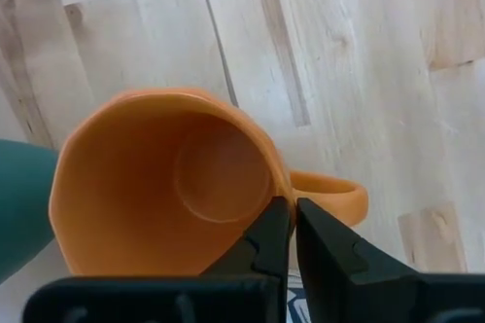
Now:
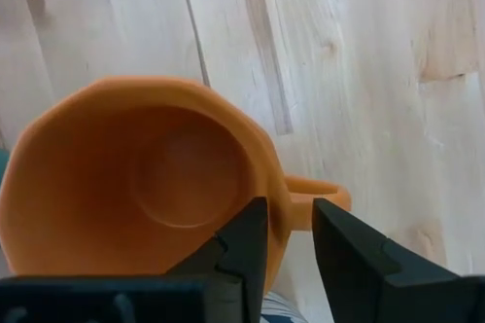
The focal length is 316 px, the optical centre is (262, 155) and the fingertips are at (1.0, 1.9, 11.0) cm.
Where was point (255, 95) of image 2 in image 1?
[273, 90]
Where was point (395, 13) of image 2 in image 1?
[403, 6]
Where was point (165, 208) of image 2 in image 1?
[206, 205]
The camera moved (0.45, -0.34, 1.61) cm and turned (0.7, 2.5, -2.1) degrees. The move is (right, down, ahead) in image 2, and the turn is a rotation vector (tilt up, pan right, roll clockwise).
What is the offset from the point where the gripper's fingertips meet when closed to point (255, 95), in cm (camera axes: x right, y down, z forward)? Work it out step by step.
Same point in image 1: (273, 90)
Lens distortion: small
With the camera's turn undone = (273, 90) rotated by (-0.7, -2.5, 2.1) degrees = (261, 94)
Parallax in x = 261 - 255 = 6 px, too small to triangulate
Depth by eye ≈ 19.4 cm
Right of the camera = (x - centre x) × depth / focal length = (255 - 262) × 19.4 / 316 = -0.4 cm
Down from the camera = (y - centre y) × depth / focal length = (95 - 155) × 19.4 / 316 = -3.7 cm
Offset = (right, down, depth) - fingertips = (-0.4, -3.7, 19.4) - (1.0, 1.9, 11.0) = (-1.4, -5.6, 8.4) cm
Is that point where the fingertips would close? no
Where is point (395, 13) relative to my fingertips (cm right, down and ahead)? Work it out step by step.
Same point in image 1: (403, 6)
Lens distortion: small
With the camera's turn undone = (403, 6) rotated by (-0.7, -2.5, 2.1) degrees = (391, 18)
Parallax in y = 18 - 13 = 5 px, too small to triangulate
Depth by eye ≈ 20.0 cm
Right of the camera = (x - centre x) × depth / focal length = (395 - 262) × 20.0 / 316 = 8.4 cm
Down from the camera = (y - centre y) × depth / focal length = (13 - 155) × 20.0 / 316 = -9.0 cm
Offset = (right, down, depth) - fingertips = (8.4, -9.0, 20.0) - (1.0, 1.9, 11.0) = (7.4, -10.9, 9.0) cm
Is that point where the fingertips would close? no
